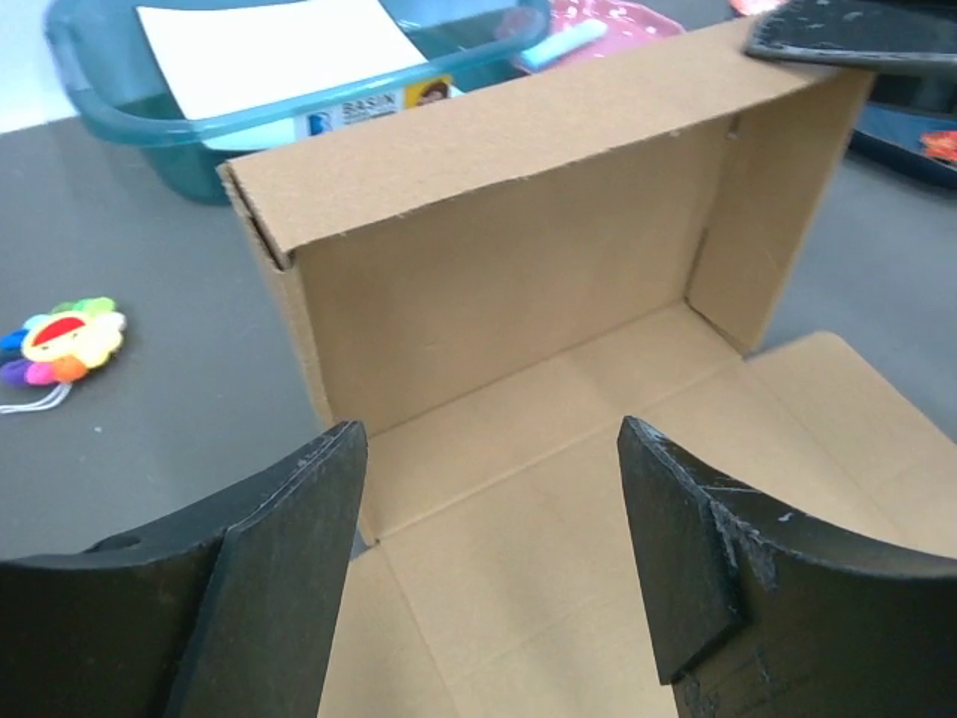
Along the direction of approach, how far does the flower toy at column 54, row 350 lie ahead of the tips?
I'd say 136 mm.
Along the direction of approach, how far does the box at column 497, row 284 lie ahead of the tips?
I'd say 140 mm.
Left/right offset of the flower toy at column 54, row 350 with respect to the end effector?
My estimate is 252 mm to the left.
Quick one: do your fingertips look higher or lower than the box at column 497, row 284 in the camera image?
The fingertips are lower in the camera image.
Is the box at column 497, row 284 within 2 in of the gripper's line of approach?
no
